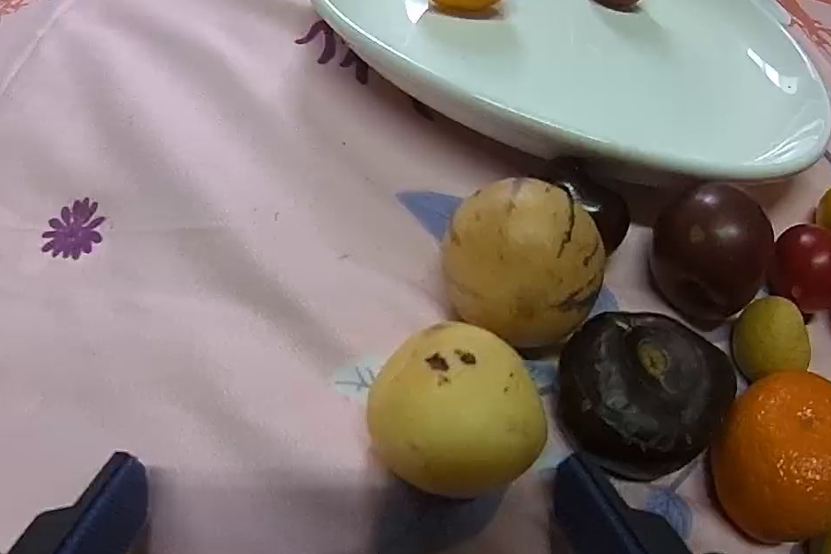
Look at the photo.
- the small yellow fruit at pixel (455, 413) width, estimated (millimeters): 35
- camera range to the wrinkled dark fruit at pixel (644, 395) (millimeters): 108
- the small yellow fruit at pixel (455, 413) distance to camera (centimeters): 9.6
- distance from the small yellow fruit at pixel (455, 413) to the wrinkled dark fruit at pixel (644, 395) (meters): 0.049
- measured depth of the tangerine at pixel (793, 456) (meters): 0.089
